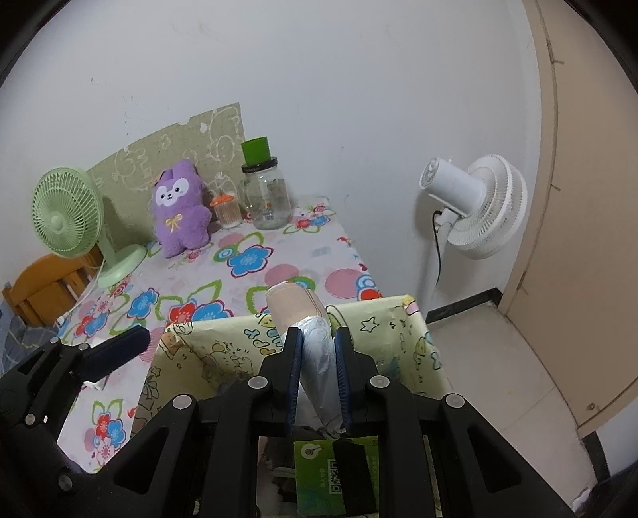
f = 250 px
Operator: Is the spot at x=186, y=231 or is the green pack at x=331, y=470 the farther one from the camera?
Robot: the spot at x=186, y=231
